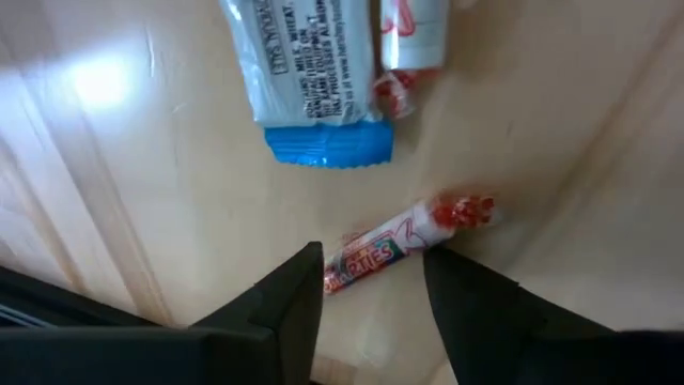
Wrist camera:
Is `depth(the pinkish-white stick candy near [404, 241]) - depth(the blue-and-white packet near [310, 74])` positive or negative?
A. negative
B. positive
B. positive
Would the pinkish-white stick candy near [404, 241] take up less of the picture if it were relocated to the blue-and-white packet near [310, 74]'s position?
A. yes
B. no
B. no
